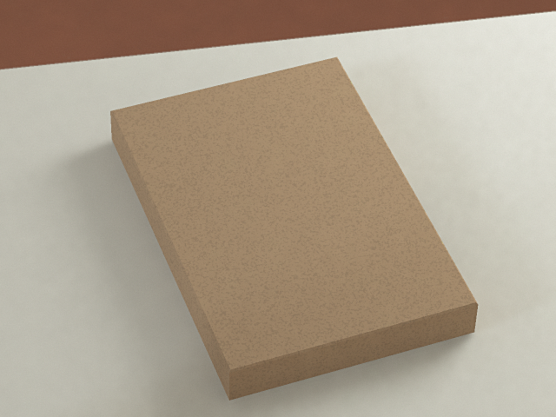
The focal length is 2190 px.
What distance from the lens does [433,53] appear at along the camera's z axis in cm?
107.6

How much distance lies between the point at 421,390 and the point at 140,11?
6.770ft

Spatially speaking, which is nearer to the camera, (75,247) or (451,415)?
(451,415)

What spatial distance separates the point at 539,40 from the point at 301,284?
0.22 metres

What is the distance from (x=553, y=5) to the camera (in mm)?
2975

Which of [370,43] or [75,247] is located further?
[370,43]

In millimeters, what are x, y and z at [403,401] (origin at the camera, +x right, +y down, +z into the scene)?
(53, 82, 926)

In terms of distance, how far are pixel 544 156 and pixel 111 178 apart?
202 mm

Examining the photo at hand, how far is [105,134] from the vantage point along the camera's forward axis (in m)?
1.03

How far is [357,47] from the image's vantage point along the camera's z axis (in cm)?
107.8

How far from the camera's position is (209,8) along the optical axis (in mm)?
2958

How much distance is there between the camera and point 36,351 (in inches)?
37.05

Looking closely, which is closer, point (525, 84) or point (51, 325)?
point (51, 325)

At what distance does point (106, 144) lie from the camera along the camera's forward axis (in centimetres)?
102.8

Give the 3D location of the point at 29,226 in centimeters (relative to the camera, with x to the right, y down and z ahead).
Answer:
(-11.2, 0.8, 99.1)

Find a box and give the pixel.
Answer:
[289,227]

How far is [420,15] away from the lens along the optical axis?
2.96 metres

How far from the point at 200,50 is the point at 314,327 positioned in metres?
0.20
